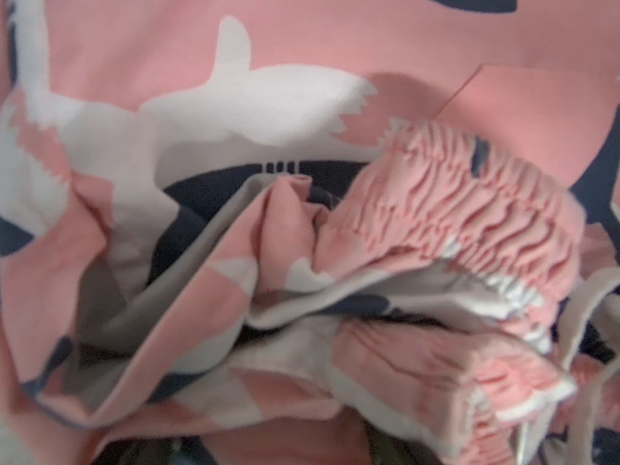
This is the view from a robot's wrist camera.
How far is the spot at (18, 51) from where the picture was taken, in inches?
Approximately 2.5 in.

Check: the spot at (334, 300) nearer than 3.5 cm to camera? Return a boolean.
false

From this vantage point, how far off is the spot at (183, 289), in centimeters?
8.0 cm.

